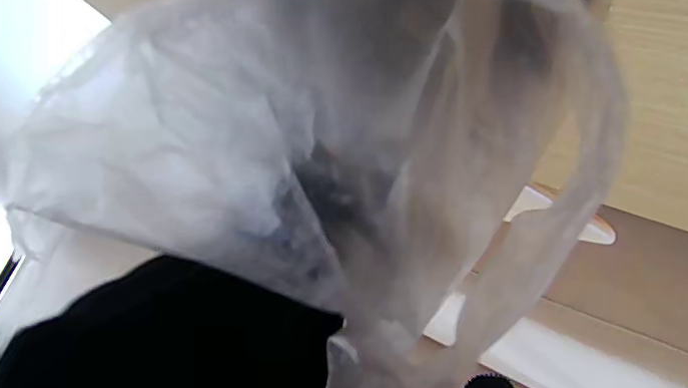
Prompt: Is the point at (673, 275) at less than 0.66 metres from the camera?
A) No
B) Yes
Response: B) Yes

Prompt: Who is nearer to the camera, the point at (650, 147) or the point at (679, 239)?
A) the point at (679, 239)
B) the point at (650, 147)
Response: B) the point at (650, 147)

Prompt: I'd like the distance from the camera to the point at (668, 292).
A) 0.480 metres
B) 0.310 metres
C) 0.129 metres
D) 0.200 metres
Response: A) 0.480 metres

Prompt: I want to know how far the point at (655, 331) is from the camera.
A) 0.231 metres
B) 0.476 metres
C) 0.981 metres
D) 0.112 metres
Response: B) 0.476 metres

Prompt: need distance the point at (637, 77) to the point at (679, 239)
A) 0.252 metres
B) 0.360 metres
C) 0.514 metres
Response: A) 0.252 metres

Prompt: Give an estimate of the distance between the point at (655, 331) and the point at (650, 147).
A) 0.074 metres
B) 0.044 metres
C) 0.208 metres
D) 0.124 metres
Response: C) 0.208 metres

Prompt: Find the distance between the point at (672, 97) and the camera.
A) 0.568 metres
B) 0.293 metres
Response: B) 0.293 metres

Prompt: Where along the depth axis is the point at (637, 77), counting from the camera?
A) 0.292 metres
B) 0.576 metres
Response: A) 0.292 metres

